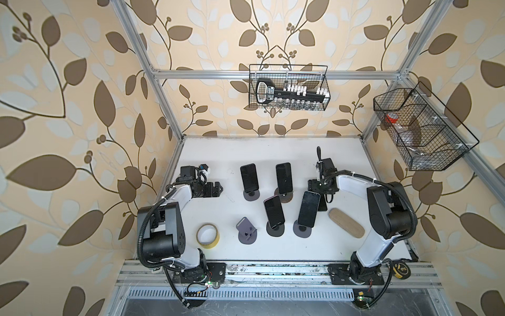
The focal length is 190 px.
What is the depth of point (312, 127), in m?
1.207
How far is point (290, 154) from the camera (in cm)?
113.3
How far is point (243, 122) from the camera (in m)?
1.179
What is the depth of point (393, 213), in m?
0.498
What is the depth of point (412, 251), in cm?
83.3
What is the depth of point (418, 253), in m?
0.840
